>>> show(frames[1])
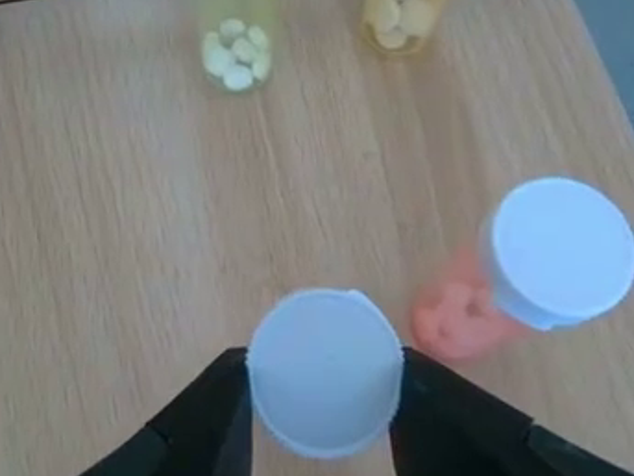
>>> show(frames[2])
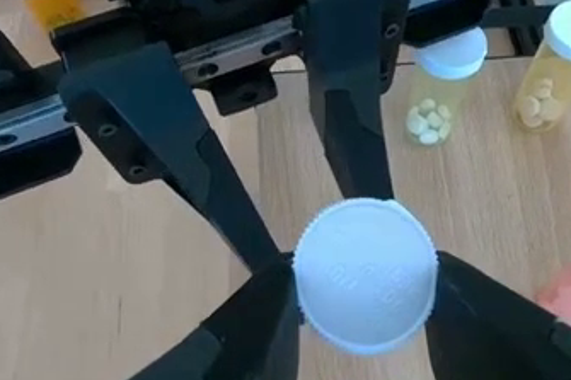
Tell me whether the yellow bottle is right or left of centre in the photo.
Right.

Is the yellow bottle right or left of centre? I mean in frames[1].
Right.

